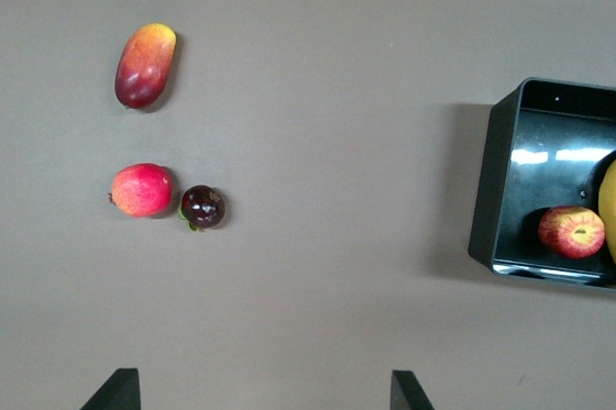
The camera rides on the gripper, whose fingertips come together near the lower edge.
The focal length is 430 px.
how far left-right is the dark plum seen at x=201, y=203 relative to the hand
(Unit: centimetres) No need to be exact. left 11 cm
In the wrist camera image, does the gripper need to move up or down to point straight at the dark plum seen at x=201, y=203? up
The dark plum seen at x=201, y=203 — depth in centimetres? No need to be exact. approx. 58 cm
